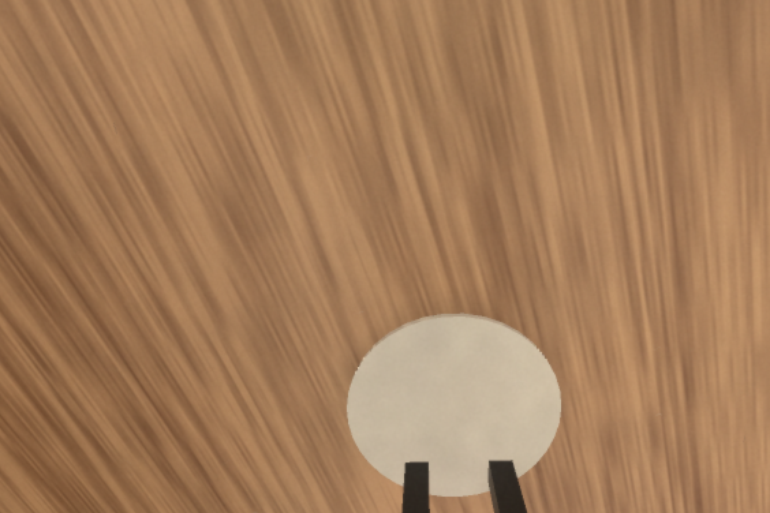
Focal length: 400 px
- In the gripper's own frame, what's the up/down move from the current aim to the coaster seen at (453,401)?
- Up 1.5 centimetres
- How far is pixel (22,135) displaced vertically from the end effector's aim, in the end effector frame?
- Up 13.1 centimetres
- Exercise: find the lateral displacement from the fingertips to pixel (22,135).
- Left 16.9 centimetres
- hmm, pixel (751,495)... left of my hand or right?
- Right
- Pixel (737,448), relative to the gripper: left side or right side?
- Right
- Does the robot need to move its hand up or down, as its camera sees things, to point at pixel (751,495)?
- Down
